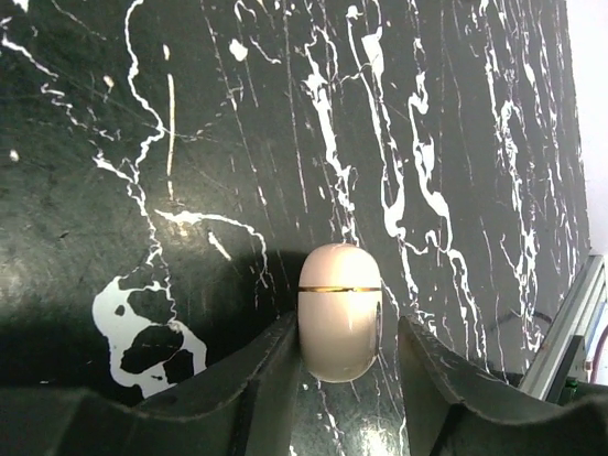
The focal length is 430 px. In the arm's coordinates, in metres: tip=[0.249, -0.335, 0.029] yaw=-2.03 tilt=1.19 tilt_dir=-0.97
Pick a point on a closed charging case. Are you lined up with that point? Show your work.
Closed charging case: at (342, 314)
Going straight down, the gripper lands at: (306, 321)
Offset right in the picture: about -0.020 m, after correcting for the viewing angle (in raw pixels, the point is right of the landing spot)
Offset up in the picture: about 0.005 m
Picture right, in the arm's axes = (cos(yaw), sin(yaw)) = (cos(-2.03), sin(-2.03)) = (-0.443, -0.896)
Picture up, in the arm's axes = (-sin(yaw), cos(yaw)) = (0.896, -0.443)
Move = offset right * picture right + offset up * picture up = -0.020 * (-0.443, -0.896) + 0.005 * (0.896, -0.443) = (0.013, 0.016) m
Target = tip + move = (0.249, -0.335) + (0.013, 0.016) = (0.262, -0.319) m
Distance to move = sqrt(0.013^2 + 0.016^2) = 0.021 m
Lined up (within 0.02 m)? 0.021 >= 0.02, so no
